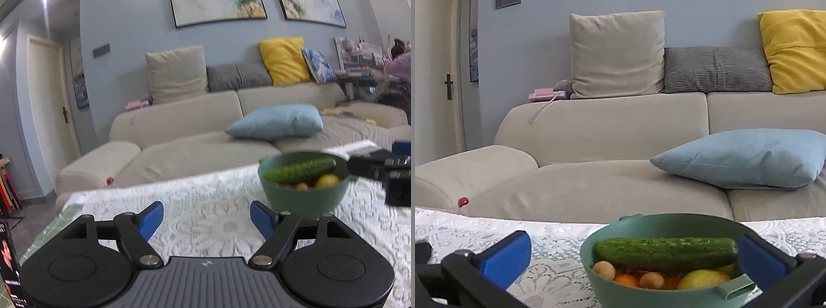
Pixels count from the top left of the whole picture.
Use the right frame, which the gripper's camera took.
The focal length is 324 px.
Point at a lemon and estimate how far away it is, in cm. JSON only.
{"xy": [701, 279], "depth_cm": 29.5}
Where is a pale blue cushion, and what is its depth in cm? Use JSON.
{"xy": [744, 159], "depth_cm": 76.0}
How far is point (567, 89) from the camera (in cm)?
152.5
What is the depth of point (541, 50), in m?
1.59
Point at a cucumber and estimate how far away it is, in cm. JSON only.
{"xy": [666, 252], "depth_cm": 33.2}
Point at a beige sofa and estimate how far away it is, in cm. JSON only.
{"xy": [606, 135], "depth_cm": 137.5}
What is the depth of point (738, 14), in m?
1.41
